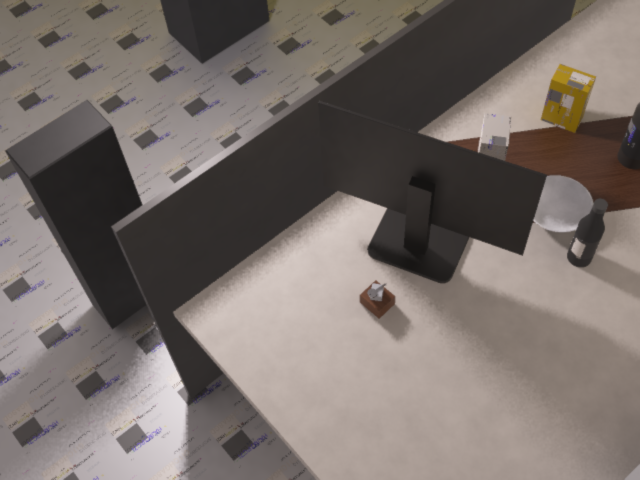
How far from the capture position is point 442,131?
2.384 m

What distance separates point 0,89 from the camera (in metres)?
3.646

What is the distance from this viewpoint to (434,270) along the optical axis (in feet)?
7.058

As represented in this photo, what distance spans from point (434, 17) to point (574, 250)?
72.6cm

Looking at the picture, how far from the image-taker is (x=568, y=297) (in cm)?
211.0

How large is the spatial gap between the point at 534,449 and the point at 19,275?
6.603ft

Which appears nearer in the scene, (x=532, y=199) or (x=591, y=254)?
(x=532, y=199)

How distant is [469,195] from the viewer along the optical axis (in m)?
1.940

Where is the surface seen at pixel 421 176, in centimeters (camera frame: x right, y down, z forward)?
(22.3, -14.0, 195.9)

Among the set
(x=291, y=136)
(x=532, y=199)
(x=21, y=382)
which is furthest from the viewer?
(x=21, y=382)

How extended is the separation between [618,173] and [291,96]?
1600 mm

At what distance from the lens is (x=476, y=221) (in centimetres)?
200.9

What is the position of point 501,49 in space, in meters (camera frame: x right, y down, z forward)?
(0.562, -0.590, 2.755)

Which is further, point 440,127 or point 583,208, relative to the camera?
point 440,127

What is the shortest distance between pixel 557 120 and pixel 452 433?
91.0 cm

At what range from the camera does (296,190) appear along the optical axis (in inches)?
97.19

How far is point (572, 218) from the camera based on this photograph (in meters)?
2.218
